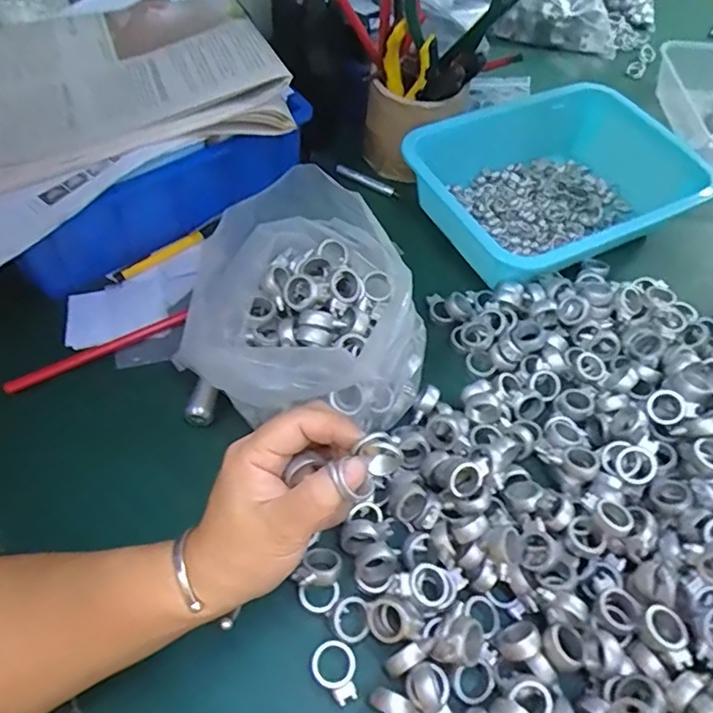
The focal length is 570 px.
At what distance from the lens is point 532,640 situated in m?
0.340

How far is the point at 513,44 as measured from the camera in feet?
2.571

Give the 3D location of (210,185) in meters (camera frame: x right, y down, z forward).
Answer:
(-0.133, -0.155, 0.516)

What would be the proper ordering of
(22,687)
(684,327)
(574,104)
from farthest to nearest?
(574,104), (684,327), (22,687)

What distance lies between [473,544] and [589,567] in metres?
0.080

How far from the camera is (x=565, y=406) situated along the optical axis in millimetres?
452

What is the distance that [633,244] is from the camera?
57.9cm

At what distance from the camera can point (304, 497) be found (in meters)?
0.271

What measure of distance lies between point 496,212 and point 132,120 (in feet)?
1.119

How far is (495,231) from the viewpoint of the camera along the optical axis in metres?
0.551

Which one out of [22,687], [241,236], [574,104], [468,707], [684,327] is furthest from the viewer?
[574,104]

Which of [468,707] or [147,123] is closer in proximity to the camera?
[468,707]

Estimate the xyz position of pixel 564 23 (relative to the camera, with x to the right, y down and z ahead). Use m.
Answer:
(0.274, -0.438, 0.749)

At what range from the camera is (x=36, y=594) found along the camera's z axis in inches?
11.99

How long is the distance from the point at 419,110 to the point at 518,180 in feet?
0.434

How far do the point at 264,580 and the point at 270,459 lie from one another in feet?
0.203

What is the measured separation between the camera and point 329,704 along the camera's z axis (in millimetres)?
338

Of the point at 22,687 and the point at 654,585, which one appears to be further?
the point at 654,585

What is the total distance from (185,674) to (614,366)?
0.398 meters

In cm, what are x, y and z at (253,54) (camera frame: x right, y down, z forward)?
(-8.3, -24.3, 45.7)

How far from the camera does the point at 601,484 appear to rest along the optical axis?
0.401 metres

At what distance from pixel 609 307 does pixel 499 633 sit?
0.285 m

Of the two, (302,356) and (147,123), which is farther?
(147,123)
